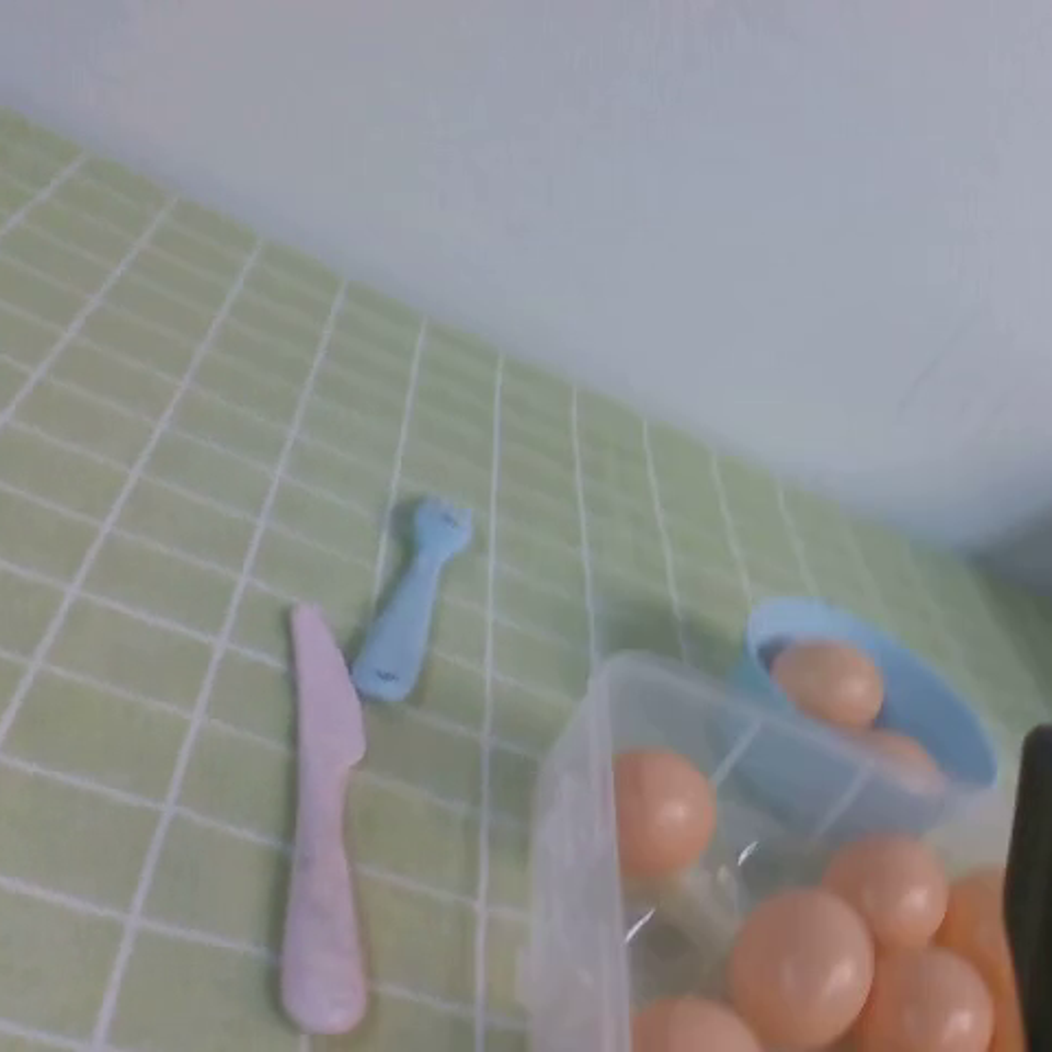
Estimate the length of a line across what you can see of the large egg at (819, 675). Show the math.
True size ≈ 4.7 cm
Edge pixels: (778, 655), (880, 706)
Apparent size = √((880 - 778)² + (706 - 655)²) = 114 px
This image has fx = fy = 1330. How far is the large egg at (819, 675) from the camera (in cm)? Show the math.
Distance from the camera = focal length · true size / apparent size = 1330 · 4.7 / 114 = 54.8 cm
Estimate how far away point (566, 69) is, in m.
0.695
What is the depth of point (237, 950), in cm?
34.8
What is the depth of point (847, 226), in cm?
74.9
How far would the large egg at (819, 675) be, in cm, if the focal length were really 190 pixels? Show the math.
Distance from the camera = focal length · true size / apparent size = 190 · 4.7 / 114 = 7.8 cm
